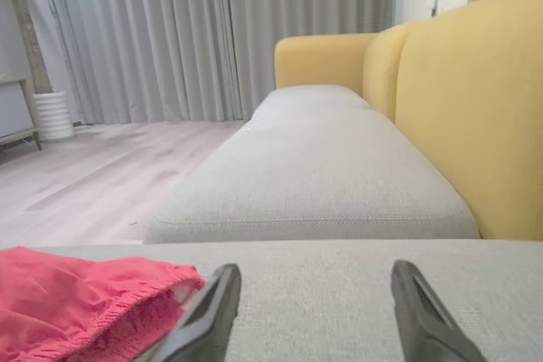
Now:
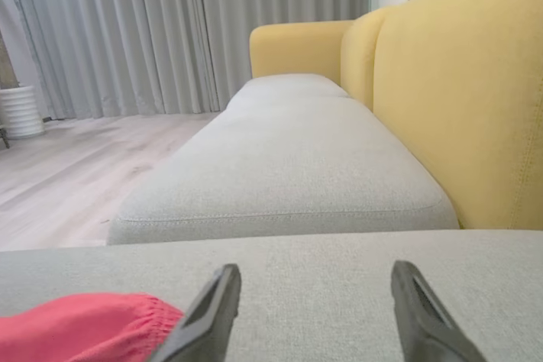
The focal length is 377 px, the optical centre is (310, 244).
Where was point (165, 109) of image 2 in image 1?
[190, 116]
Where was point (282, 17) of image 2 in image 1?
[307, 28]
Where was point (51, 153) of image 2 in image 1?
[81, 157]
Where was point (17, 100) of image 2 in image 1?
[50, 104]
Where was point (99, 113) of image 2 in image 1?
[127, 119]
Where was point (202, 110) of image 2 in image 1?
[225, 118]
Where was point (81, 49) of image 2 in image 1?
[112, 57]
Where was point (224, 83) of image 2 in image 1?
[248, 92]
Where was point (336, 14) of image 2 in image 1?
[360, 26]
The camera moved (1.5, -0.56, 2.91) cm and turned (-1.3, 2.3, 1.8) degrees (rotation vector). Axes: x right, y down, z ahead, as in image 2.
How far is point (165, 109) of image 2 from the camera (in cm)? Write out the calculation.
In image 1: (190, 116)
Lens distortion: small
Corrected for the turn = (190, 116) rotated by (1.3, -2.3, -1.8) degrees = (168, 109)
Disparity in x = 168 − 165 = 3 px, too small to triangulate
Estimated depth ≈ 351.5 cm
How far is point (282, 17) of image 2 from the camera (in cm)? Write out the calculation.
In image 1: (307, 28)
Lens distortion: small
Corrected for the turn = (307, 28) rotated by (1.3, -2.3, -1.8) degrees = (285, 17)
Disparity in x = 285 − 282 = 3 px, too small to triangulate
Estimated depth ≈ 317.7 cm
